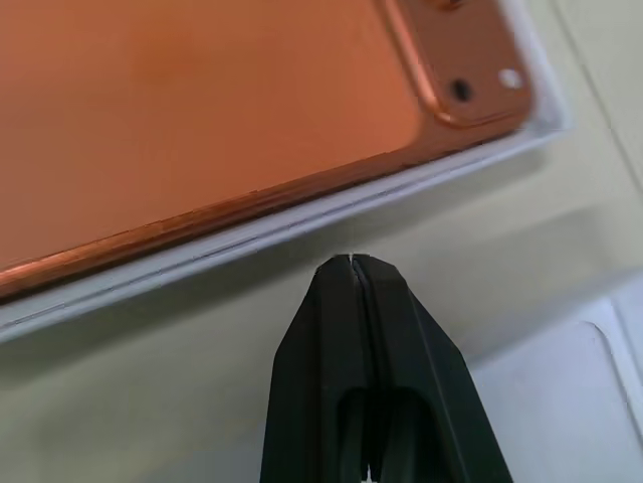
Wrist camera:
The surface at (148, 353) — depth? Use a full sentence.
Along the camera's viewing axis, the surface at (148, 353) is 0.093 m out.
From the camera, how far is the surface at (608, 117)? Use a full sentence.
The z-distance from the camera to the surface at (608, 117) is 0.175 m.
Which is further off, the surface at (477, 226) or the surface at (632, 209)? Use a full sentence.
Depth comparison of the surface at (477, 226) and the surface at (632, 209): the farther is the surface at (632, 209).
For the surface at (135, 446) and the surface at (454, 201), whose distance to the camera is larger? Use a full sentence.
Between the surface at (135, 446) and the surface at (454, 201), the more distant from the lens is the surface at (454, 201).
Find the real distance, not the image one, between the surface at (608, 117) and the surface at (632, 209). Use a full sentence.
From the surface at (608, 117) to the surface at (632, 209) it is 0.043 m.
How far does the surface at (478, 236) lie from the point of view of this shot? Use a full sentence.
The estimated depth of the surface at (478, 236) from the camera is 0.135 m.
